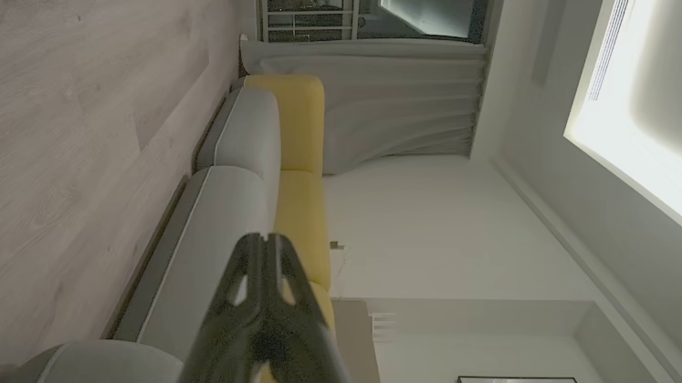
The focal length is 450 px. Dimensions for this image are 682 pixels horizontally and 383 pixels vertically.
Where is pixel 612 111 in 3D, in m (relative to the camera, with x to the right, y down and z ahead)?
(1.793, -0.535, 3.215)

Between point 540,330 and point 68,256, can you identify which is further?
point 540,330

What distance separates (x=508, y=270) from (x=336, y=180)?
1519 mm

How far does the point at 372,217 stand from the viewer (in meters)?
3.33

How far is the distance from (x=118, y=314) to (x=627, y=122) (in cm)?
325.5

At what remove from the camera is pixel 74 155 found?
0.92 meters

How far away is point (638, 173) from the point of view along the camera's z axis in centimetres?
282.3

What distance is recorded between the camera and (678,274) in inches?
99.61

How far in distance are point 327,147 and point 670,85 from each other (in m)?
2.33

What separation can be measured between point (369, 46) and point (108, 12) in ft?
9.54

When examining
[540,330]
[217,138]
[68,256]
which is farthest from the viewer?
[540,330]

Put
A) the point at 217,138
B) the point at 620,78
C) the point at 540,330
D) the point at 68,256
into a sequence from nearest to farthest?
the point at 68,256, the point at 217,138, the point at 540,330, the point at 620,78

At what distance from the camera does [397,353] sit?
2596 mm

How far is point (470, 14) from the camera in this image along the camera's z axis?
4.03 metres

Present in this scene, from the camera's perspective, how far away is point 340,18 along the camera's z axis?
153.75 inches

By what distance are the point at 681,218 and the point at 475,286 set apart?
1.06 meters

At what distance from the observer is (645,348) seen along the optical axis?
8.091ft

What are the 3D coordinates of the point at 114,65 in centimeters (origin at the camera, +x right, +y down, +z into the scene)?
(-61.4, -34.6, 113.5)

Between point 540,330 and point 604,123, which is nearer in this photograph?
point 540,330

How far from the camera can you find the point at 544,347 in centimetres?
276.4

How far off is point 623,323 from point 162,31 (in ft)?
8.98

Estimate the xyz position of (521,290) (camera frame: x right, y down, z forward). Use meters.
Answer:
(1.037, 0.576, 2.750)

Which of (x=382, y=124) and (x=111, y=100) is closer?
(x=111, y=100)
